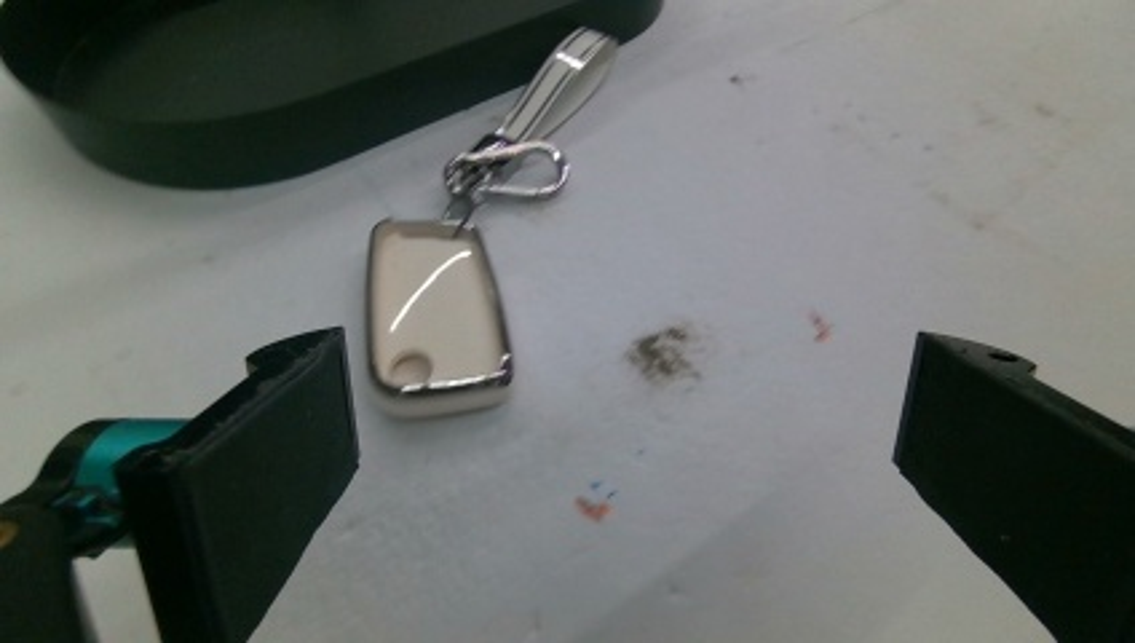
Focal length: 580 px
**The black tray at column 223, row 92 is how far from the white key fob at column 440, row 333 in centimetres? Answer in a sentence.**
That's roughly 17 centimetres.

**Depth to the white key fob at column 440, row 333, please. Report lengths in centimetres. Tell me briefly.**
Looks like 17 centimetres.

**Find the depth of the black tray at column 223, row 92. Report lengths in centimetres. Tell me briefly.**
Approximately 24 centimetres.

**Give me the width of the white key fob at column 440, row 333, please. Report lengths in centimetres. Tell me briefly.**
Looks like 4 centimetres.

